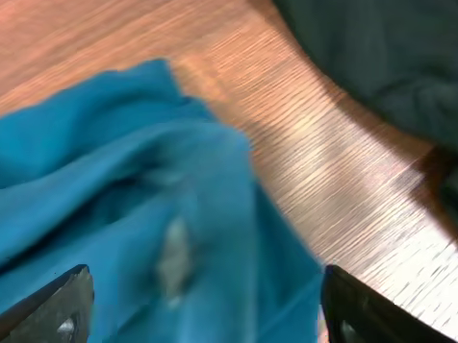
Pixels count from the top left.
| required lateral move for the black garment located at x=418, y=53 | right |
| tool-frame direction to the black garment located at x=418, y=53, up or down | up |
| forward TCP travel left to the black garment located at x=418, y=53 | 15.4 centimetres |
